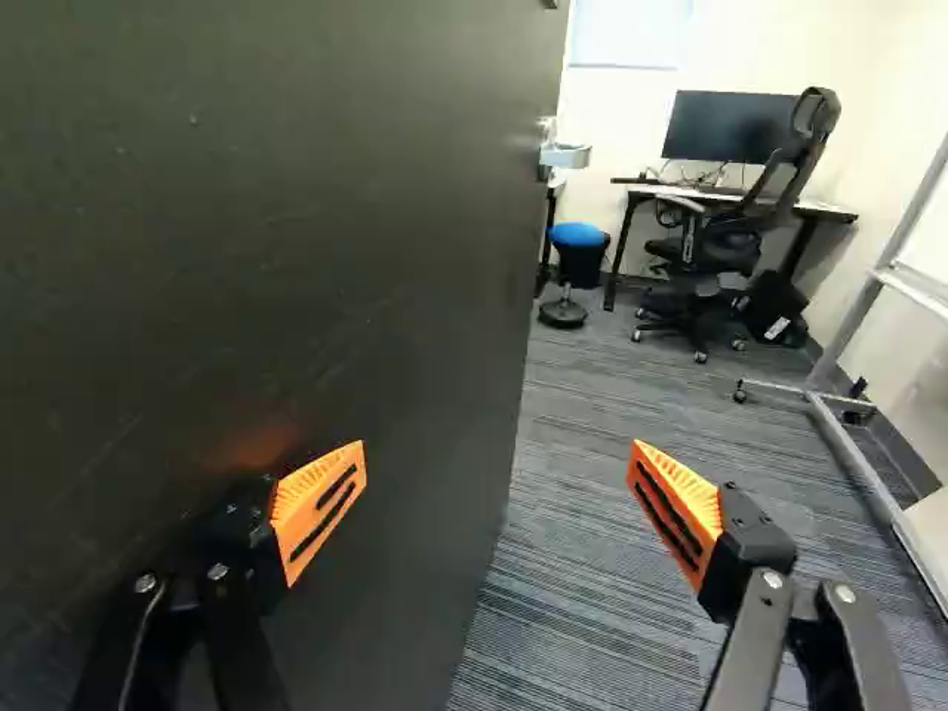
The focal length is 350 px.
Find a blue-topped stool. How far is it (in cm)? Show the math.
Pixel: (581, 243)
Opposite edges: (568, 327), (580, 223)
Size in pixels = sqrt((580 - 568)**2 + (327 - 223)**2) = 105 px
Physical size ~ 61.3 cm
Depth = focal length * physical size / size in pixels = 350 * 61.3 / 105 = 204.3 cm
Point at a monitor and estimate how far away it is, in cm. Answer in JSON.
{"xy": [729, 126], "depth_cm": 199.9}
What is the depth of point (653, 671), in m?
0.80
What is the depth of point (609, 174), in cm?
258.7
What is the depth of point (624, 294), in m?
2.83
